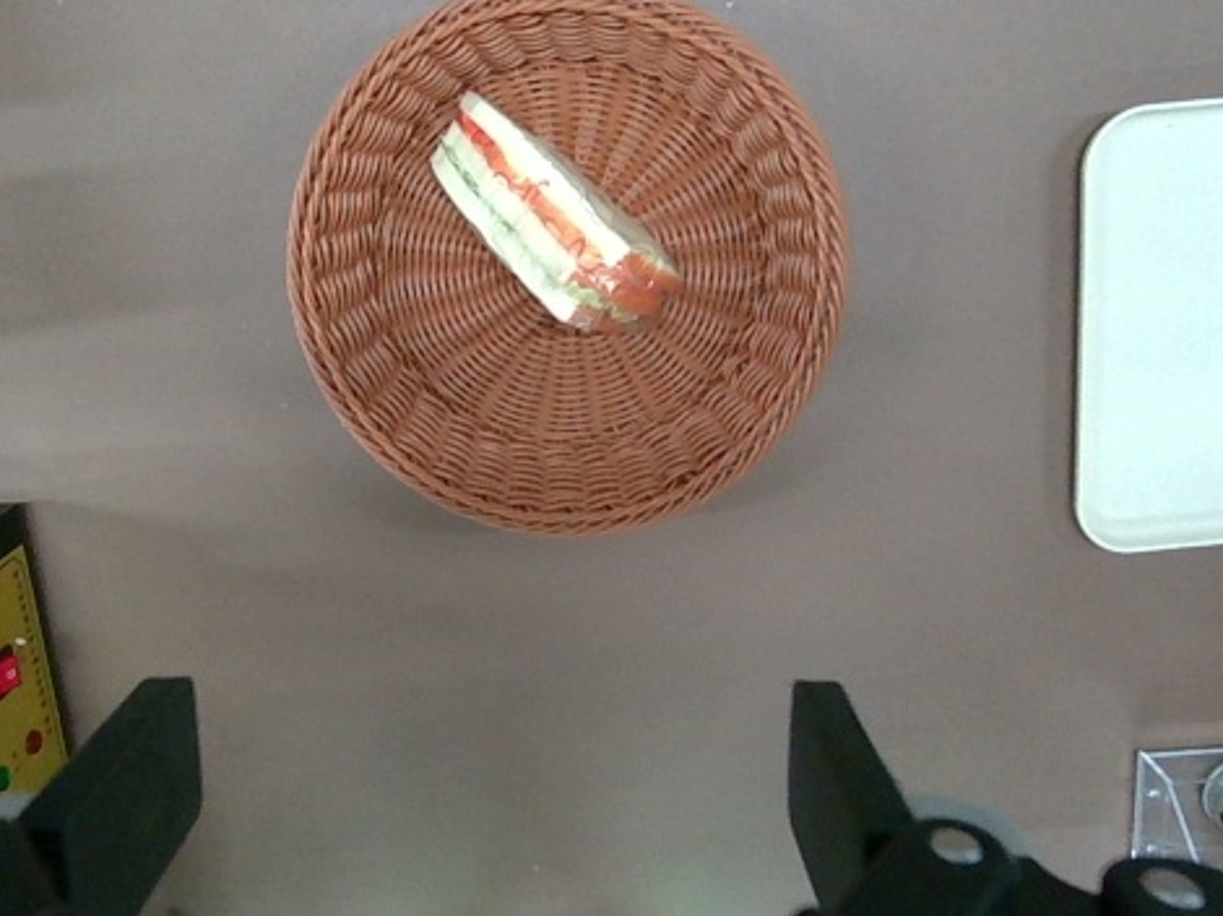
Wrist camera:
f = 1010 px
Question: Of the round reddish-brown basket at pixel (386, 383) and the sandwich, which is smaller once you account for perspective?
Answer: the sandwich

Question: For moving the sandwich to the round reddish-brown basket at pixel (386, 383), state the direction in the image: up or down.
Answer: down

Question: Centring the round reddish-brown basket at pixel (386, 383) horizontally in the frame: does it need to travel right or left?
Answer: right

